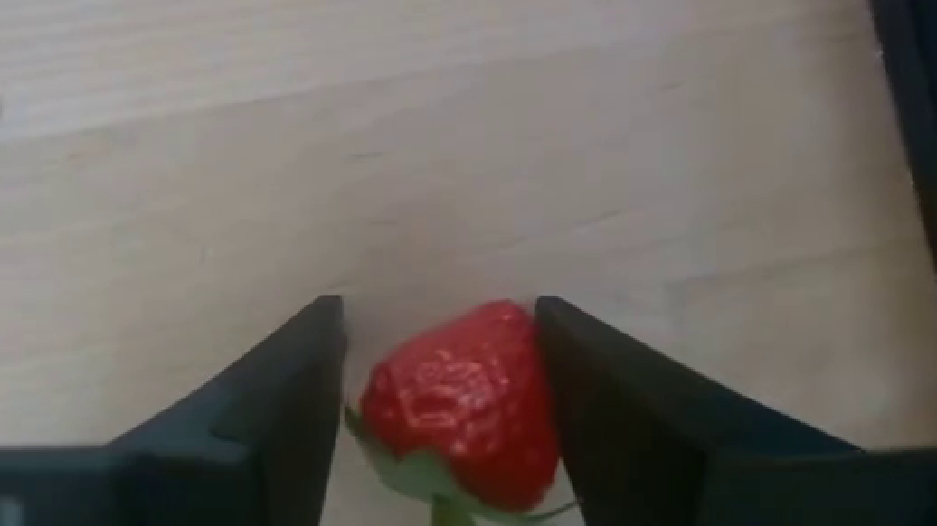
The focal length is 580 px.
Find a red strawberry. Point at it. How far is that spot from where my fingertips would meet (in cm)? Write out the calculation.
Where the fingertips would meet: pixel (452, 321), depth ≈ 10.9 cm
Red strawberry: pixel (456, 398), depth ≈ 9.6 cm
Forward = object depth − fingertip depth = 9.6 − 10.9 = -1.3 cm
Right of the fingertips ≈ -0.1 cm
Down from the fingertips ≈ 1.1 cm
Distance = √(forward² + right² + down²) = √((-1.3)² + (-0.1)² + 1.1²) = 1.7 cm
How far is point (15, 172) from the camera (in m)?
0.108
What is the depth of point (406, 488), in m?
0.102
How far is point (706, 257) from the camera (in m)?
0.111
